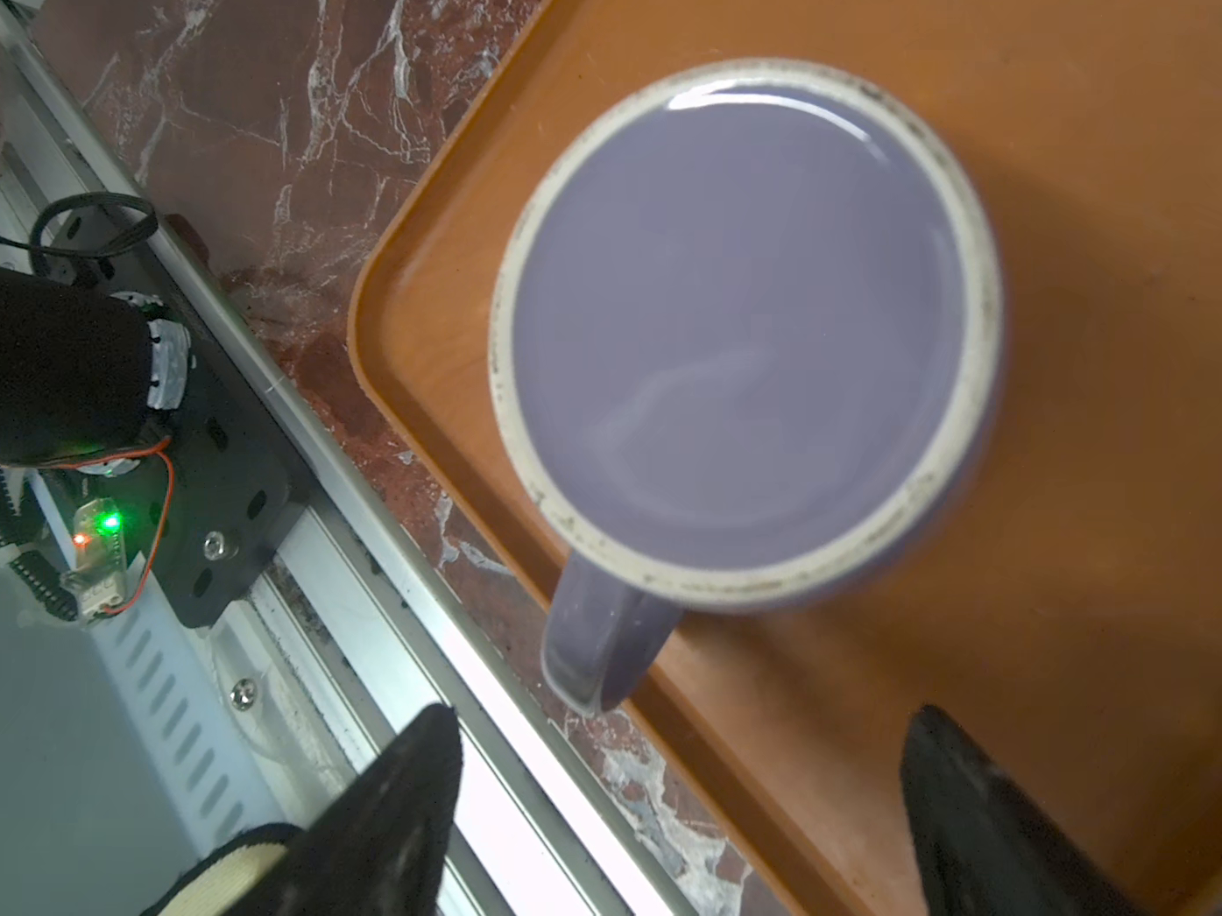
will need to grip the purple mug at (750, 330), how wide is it Something like 7.2 centimetres.
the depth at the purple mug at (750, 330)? It's 8.5 centimetres away.
